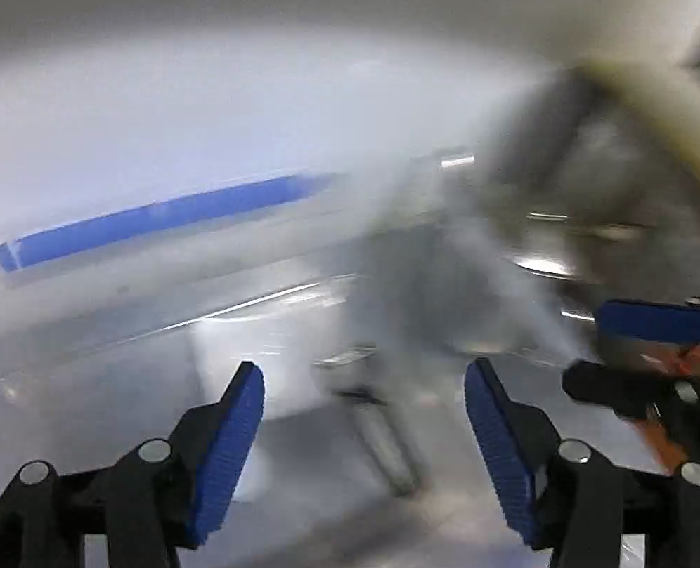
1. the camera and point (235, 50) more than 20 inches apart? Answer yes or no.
No.
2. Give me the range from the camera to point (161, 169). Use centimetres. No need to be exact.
33 centimetres.
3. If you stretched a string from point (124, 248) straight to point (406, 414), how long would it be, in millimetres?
308 millimetres.
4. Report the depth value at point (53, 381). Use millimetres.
316 millimetres.
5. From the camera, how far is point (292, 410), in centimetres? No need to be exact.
36 centimetres.
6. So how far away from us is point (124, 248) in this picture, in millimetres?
376 millimetres.
